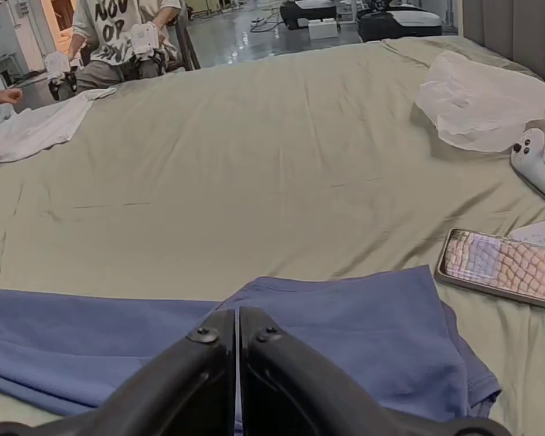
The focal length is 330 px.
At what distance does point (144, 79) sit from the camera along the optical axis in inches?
42.68

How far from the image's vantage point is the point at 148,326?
297 mm

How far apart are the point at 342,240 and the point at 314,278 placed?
6.1cm

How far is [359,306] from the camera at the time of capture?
269mm

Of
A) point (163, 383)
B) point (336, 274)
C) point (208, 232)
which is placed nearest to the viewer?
point (163, 383)

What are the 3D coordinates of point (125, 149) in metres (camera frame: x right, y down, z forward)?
(-0.308, -0.139, 0.636)

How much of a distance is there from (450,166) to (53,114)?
120.2 cm

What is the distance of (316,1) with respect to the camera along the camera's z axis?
337.2cm

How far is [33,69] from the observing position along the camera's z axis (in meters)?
5.517

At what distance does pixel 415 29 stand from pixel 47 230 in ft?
8.761

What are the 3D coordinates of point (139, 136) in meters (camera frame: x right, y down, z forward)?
(-0.294, -0.177, 0.673)

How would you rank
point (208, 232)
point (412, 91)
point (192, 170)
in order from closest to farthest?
point (208, 232)
point (192, 170)
point (412, 91)

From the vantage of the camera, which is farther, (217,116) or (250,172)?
(217,116)

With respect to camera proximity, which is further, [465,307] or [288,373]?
[465,307]

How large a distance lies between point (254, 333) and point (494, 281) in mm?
299

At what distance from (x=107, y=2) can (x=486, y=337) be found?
69.08 inches

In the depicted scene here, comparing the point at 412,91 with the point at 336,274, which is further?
the point at 412,91

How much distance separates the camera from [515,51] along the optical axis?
26.07 inches

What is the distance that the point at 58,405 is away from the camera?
0.743 feet

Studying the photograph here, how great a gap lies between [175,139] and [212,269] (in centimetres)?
36.8

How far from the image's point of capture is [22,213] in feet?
1.648

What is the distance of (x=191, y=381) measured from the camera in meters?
0.071

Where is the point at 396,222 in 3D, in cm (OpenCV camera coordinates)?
(14.6, 0.8, 37.6)
